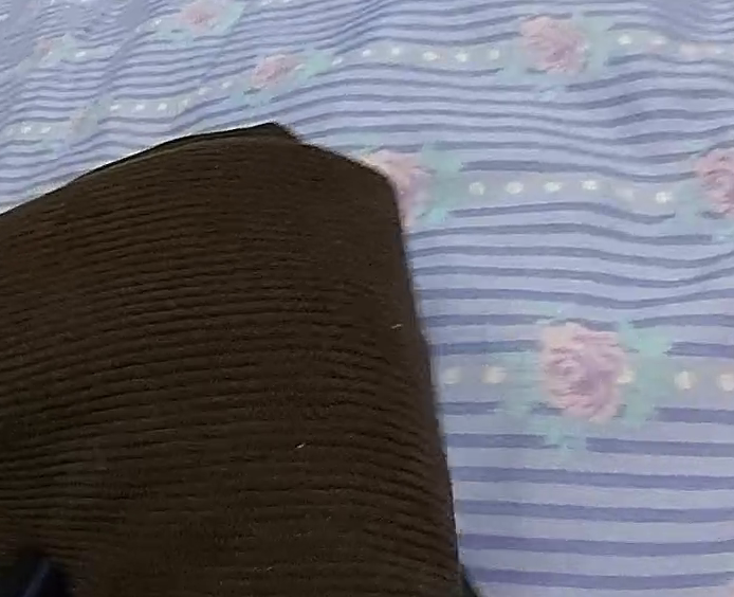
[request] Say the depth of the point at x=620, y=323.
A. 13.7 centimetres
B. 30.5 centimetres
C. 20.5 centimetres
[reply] A.
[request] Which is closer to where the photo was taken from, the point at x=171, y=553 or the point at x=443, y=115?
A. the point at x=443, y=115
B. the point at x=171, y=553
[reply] B.
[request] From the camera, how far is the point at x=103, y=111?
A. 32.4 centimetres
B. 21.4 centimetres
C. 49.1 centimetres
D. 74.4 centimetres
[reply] B.
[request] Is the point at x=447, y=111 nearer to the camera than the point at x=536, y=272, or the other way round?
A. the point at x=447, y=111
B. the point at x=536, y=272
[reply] B.
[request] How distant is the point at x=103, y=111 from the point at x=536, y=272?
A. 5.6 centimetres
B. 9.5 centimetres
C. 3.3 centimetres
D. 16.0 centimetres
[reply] D.
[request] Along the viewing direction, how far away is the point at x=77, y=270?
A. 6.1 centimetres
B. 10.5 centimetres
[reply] B.
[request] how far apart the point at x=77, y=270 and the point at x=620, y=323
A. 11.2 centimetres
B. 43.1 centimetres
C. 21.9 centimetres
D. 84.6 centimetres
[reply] A.
